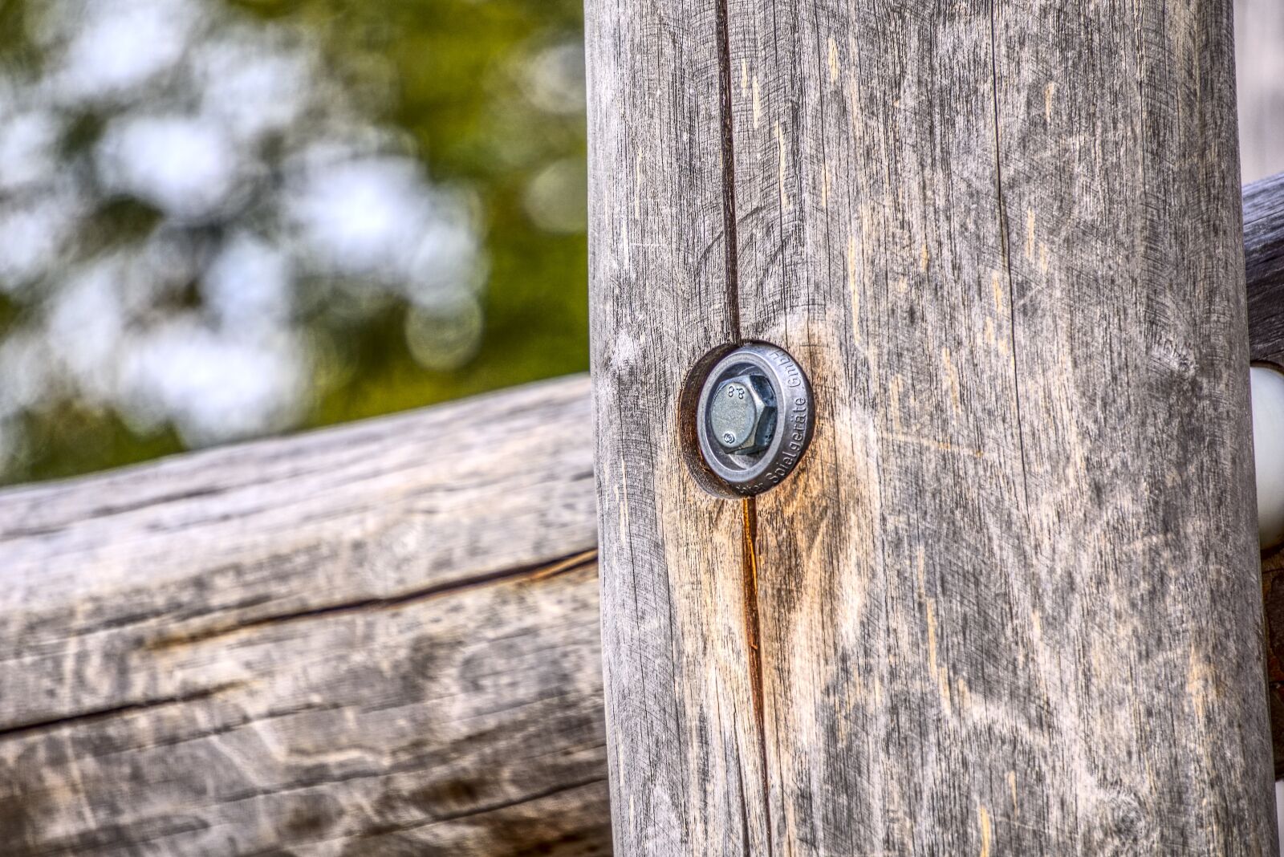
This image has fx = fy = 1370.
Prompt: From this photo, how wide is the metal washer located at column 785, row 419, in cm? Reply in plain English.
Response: The breadth of the metal washer located at column 785, row 419 is about 4.4cm.

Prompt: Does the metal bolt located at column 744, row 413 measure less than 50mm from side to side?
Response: yes

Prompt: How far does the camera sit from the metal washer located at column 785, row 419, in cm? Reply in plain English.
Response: The distance between the lens and the metal washer located at column 785, row 419 is 39.4cm.

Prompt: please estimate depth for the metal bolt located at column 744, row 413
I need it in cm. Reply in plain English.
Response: In camera coordinates, the metal bolt located at column 744, row 413 has a depth of 39.9cm.

